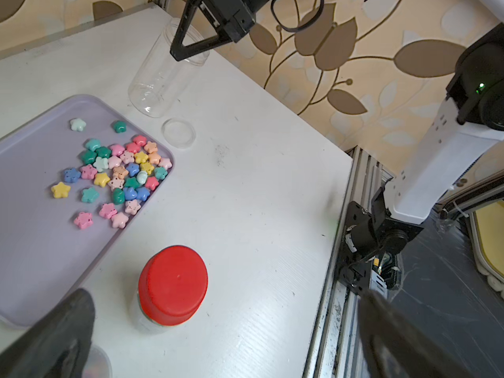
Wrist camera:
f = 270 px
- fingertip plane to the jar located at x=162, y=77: 31 cm
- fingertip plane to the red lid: 12 cm
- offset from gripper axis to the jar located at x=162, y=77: 9 cm to the left and 1 cm up
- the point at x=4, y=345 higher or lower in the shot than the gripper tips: lower
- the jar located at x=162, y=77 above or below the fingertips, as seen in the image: above
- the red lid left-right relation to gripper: left
